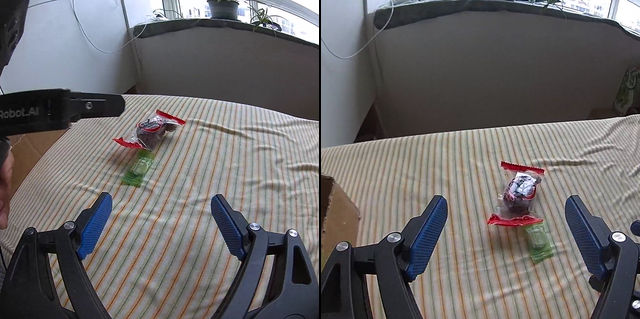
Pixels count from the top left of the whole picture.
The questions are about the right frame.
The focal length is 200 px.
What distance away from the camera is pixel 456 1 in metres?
0.44

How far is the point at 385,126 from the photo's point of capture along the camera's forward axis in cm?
73.8

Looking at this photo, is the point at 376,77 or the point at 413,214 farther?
the point at 376,77

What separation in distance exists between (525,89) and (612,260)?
711 mm

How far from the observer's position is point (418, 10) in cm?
44.5

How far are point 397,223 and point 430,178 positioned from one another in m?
0.07

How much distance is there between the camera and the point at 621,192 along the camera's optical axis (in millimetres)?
219

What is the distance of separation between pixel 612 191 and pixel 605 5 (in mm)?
1705

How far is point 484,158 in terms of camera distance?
0.26 meters

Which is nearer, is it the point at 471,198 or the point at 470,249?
the point at 470,249

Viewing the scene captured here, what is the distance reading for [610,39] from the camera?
54.7cm

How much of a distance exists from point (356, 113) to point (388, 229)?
451 millimetres

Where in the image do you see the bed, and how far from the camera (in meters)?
[447, 164], 0.254 meters

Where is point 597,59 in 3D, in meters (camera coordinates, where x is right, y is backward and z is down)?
(0.471, -0.618, -0.407)

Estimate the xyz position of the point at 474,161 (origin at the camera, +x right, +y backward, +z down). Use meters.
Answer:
(-0.009, -0.258, 0.003)

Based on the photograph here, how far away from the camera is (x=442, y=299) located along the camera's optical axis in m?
0.14

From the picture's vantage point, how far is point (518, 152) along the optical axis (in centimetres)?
27.1

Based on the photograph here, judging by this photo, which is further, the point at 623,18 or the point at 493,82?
the point at 623,18
